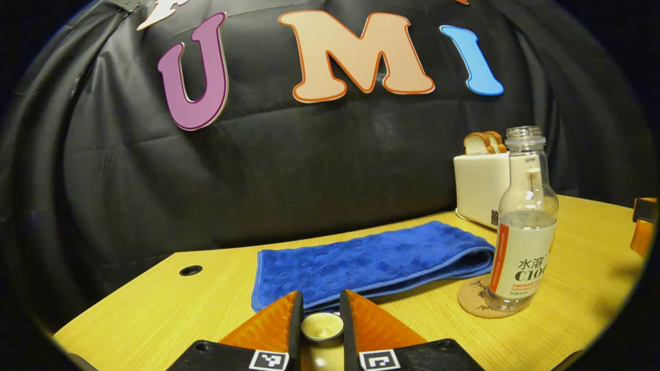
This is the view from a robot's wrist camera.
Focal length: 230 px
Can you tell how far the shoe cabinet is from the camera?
I don't see the shoe cabinet anywhere in the frame.

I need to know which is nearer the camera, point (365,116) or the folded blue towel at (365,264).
The folded blue towel at (365,264)

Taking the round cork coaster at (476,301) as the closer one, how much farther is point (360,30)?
10.5 inches

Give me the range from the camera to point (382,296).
9.1 inches

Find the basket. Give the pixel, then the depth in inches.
I can't find the basket in this picture.

